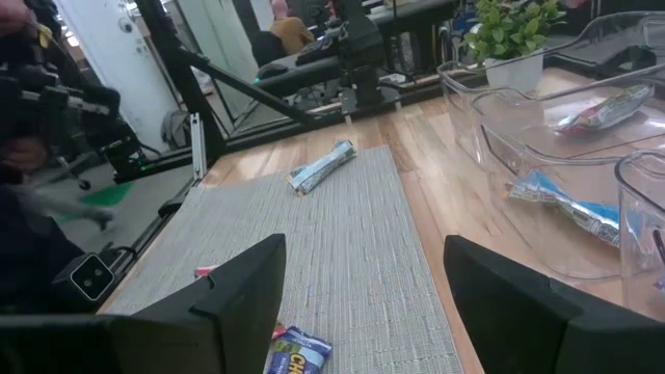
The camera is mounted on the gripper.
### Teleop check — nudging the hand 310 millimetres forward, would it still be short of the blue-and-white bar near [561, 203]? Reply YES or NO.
NO

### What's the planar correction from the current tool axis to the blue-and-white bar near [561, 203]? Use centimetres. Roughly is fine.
right by 19 / down by 6

